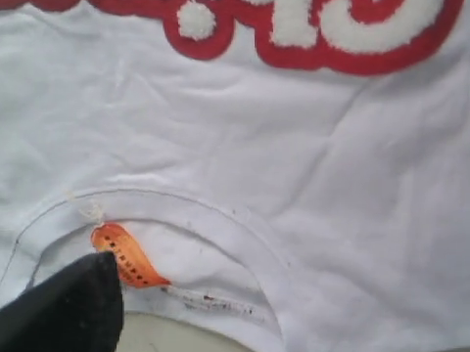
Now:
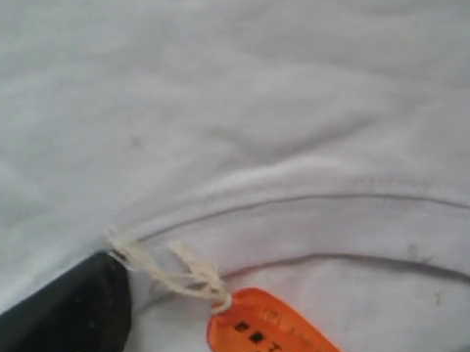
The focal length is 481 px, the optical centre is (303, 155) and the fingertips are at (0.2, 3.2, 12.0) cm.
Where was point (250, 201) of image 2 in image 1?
[126, 188]
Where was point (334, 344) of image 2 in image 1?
[149, 260]
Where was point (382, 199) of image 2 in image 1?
[178, 198]
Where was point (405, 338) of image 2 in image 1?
[183, 267]
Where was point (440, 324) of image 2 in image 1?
[200, 264]
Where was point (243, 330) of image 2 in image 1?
[107, 239]
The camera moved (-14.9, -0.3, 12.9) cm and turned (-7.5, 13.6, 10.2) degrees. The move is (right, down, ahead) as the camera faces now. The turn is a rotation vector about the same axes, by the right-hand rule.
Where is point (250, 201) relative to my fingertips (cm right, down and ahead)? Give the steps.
Same point in image 1: (126, 188)
Lens distortion: small
Corrected for the turn = (126, 188) rotated by (7.5, -13.6, -10.2) degrees = (-13, 171)
Shift in x = -13 - 250 = -263 px
Pixels from centre = -13 - 303 = -316 px
Depth = (focal length · move right - pixels from centre · move ahead) / shift = (481 · (-14.9) - (-316) · 12.9) / (-263) = (-7166.9 - (-4076.4)) / (-263) = -3090.5 / (-263) = 11.8 cm
Right of the camera = (x - centre x) · depth / focal length = (250 - 303) · 11.8 / 481 = -1.3 cm
Down from the camera = (y - centre y) · depth / focal length = (201 - 155) · 11.8 / 481 = 1.1 cm
From the fingertips = (right, down, depth) - fingertips = (-1.3, 1.1, 11.8) - (0.2, 3.2, 12.0) = (-1.5, -2.1, -0.2) cm
Is that point where the fingertips would close? no
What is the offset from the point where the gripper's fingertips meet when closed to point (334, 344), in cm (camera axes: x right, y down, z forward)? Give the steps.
Same point in image 1: (149, 260)
Lens distortion: small
Corrected for the turn = (149, 260) rotated by (7.5, -13.6, -10.2) degrees = (35, 241)
Shift in x = 35 - 334 = -299 px
Pixels from centre = 35 - 303 = -268 px
Depth = (focal length · move right - pixels from centre · move ahead) / shift = (481 · (-14.9) - (-268) · 12.9) / (-299) = (-7166.9 - (-3457.2)) / (-299) = -3709.7 / (-299) = 12.4 cm
Right of the camera = (x - centre x) · depth / focal length = (334 - 303) · 12.4 / 481 = 0.8 cm
Down from the camera = (y - centre y) · depth / focal length = (344 - 155) · 12.4 / 481 = 4.9 cm
From the fingertips = (right, down, depth) - fingertips = (0.8, 4.9, 12.4) - (0.2, 3.2, 12.0) = (0.6, 1.7, 0.4) cm
Is that point where the fingertips would close? maybe
